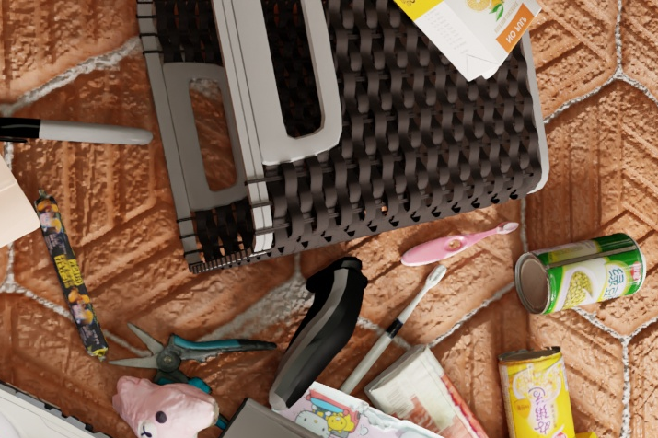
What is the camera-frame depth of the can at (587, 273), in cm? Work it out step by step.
Edge pixels: (515, 288), (645, 260)
Physical span across the line of sight ≈ 13.8 cm
Span in pixels = √((645 − 515)² + (288 − 260)²) = 133 px
Focal length ≈ 840 px
Distance = focal length × physical span / span in pixels = 840 × 13.8 / 133 = 87.2 cm
